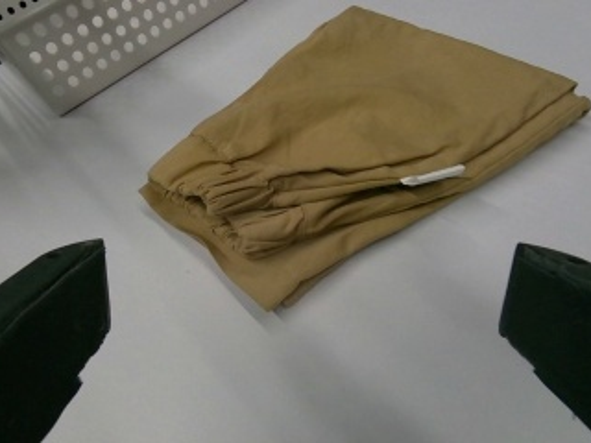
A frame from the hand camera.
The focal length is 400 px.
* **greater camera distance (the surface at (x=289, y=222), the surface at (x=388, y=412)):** the surface at (x=289, y=222)
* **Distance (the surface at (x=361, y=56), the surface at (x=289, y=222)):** 155 millimetres
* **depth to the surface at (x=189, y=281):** 221 millimetres
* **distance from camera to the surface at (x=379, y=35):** 297 millimetres
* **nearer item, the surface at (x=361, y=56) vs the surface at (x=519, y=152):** the surface at (x=519, y=152)
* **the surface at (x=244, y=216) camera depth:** 210 millimetres
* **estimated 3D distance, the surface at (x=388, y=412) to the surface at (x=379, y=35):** 251 millimetres
